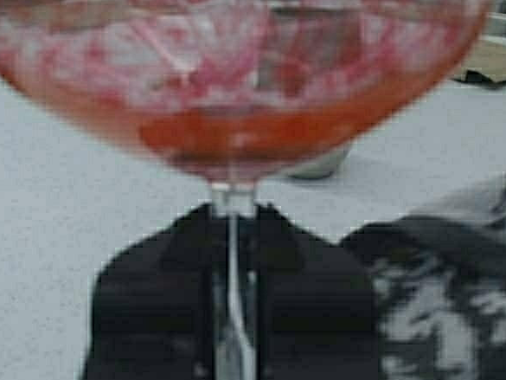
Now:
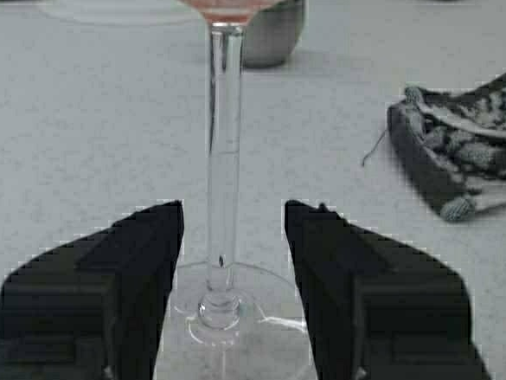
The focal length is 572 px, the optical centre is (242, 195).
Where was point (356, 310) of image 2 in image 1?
on the gripper
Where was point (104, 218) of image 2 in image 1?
out of view
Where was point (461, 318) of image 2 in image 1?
on the gripper
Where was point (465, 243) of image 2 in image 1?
out of view
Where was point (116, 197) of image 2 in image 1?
out of view
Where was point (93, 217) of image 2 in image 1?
out of view
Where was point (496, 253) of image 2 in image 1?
out of view
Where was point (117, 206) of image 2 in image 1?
out of view
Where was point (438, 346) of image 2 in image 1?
on the gripper
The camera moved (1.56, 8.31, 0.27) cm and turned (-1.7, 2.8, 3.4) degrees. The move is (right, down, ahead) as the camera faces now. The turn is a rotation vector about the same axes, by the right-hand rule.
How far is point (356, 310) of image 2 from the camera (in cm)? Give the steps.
In image 1: it moves with the camera, so can't triangulate
Depth by eye ≈ 8.5 cm
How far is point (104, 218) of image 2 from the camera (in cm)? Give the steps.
In image 1: out of view, so can't triangulate
Depth by eye ≈ 23.5 cm
